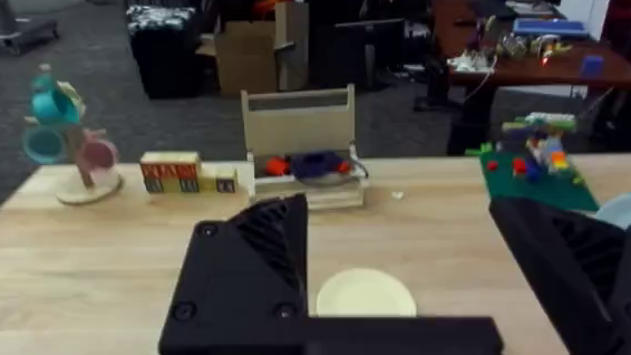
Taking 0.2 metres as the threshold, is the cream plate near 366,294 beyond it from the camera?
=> Yes.
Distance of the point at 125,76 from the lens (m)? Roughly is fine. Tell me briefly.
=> Close to 3.73 metres.
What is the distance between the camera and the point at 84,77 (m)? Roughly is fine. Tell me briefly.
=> Its depth is about 3.71 metres.
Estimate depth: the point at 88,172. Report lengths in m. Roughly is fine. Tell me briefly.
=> Maybe 0.67 metres.
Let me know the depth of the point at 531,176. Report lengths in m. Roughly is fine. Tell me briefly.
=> I'd say 0.69 metres.
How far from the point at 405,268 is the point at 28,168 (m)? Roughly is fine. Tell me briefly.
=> Looks like 2.62 metres.
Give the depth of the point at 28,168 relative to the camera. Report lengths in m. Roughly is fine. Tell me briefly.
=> Its depth is about 2.40 metres.
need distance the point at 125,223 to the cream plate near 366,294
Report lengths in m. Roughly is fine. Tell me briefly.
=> Looks like 0.38 metres.
